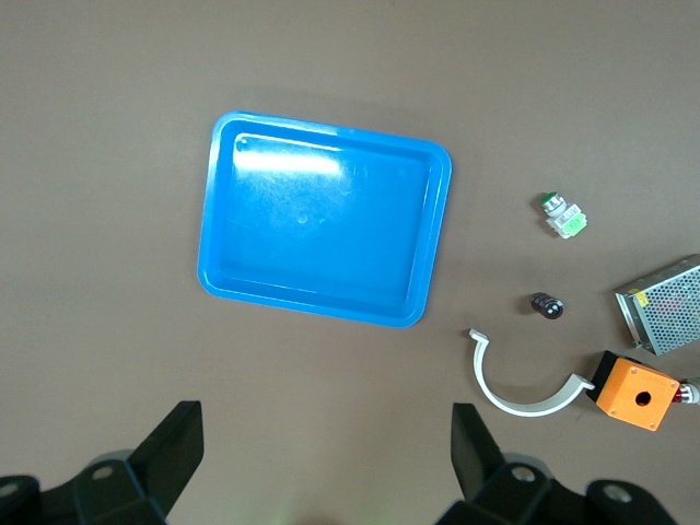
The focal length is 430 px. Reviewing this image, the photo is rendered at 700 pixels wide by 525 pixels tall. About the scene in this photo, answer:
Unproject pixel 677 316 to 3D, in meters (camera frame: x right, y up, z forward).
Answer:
(0.451, -0.069, 0.585)

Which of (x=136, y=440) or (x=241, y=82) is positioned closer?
(x=241, y=82)

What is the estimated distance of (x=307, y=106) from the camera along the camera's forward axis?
0.597m

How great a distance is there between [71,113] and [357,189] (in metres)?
0.431

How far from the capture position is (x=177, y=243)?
0.636 m

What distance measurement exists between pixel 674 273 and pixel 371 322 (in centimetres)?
42.6

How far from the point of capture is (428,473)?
0.676 metres

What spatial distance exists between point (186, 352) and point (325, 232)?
0.290 m

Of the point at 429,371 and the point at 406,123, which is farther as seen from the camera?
the point at 429,371

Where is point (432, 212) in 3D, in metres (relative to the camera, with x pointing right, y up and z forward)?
(0.110, 0.076, 0.591)

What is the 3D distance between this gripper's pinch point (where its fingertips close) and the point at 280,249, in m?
0.484

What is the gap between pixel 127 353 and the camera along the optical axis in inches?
26.24

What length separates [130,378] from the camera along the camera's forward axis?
2.207 ft

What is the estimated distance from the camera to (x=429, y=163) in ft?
1.952

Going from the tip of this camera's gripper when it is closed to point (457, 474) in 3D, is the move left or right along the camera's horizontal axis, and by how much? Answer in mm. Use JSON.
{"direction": "right", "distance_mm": 44}

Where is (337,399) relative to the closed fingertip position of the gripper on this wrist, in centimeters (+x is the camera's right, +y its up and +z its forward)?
(-1.5, -14.5, 49.9)

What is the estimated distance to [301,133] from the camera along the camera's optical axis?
23.05 inches

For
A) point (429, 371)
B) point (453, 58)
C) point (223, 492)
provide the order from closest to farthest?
point (453, 58)
point (429, 371)
point (223, 492)

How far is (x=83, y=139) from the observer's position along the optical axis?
0.617 m

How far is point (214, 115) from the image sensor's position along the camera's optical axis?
604 mm

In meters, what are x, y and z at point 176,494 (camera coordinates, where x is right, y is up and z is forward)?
(-0.054, -0.070, 0.129)

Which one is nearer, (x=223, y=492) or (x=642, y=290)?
(x=642, y=290)

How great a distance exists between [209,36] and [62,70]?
220mm

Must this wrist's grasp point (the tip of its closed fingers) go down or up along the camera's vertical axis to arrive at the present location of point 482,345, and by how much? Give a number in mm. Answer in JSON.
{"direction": "down", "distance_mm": 51}

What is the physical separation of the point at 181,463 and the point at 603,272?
64.1 centimetres

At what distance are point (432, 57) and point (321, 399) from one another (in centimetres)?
52.8

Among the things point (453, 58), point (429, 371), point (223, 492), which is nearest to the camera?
point (453, 58)
